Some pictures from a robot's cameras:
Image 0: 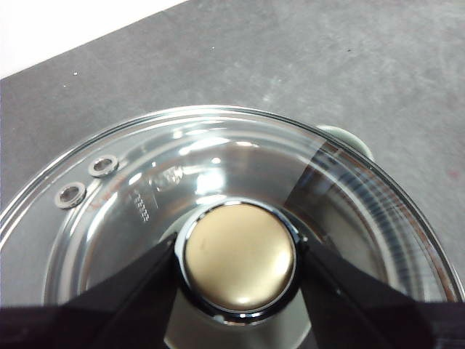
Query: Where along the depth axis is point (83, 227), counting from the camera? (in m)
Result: 0.176 metres
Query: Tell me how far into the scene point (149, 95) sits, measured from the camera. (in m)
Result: 0.492 metres
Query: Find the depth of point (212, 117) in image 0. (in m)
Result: 0.216 metres
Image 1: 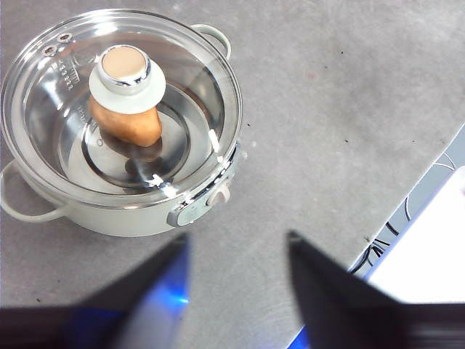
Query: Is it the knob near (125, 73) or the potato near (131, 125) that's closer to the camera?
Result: the knob
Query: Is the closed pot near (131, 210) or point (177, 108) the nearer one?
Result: the closed pot near (131, 210)
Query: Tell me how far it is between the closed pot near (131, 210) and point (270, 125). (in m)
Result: 0.287 metres
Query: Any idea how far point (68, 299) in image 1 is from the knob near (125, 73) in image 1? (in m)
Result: 0.277 metres
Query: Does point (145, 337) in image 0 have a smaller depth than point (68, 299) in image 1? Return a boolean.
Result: true
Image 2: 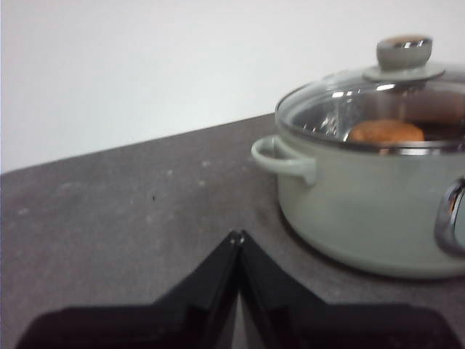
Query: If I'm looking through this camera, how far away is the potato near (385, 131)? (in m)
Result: 0.334 metres
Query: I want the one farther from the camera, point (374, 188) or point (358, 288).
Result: point (358, 288)
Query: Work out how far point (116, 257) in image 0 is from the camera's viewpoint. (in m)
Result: 0.181 metres
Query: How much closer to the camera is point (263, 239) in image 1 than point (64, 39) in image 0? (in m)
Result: 0.071 metres
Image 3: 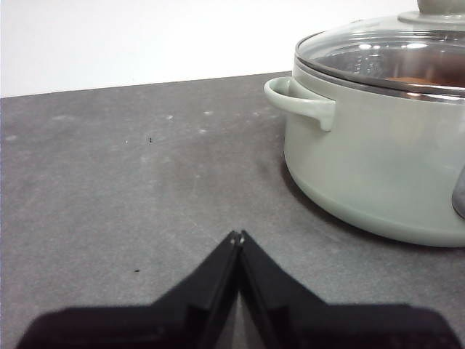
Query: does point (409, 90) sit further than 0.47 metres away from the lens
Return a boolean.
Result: false
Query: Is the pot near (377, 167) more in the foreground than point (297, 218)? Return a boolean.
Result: true
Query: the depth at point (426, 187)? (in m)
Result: 0.231 metres
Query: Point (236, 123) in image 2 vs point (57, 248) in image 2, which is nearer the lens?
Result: point (57, 248) in image 2
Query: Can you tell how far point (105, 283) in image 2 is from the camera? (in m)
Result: 0.358 metres
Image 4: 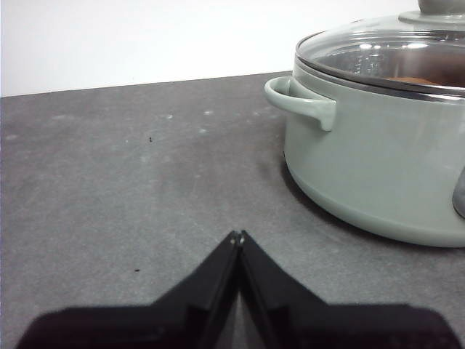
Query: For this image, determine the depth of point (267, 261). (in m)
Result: 0.102 metres
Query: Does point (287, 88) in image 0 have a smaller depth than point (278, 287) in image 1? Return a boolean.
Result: false
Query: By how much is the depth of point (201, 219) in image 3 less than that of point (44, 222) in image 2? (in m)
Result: 0.172 metres
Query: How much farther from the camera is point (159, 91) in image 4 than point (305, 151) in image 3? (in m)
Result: 0.381 metres
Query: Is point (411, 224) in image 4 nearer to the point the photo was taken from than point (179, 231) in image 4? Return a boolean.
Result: true
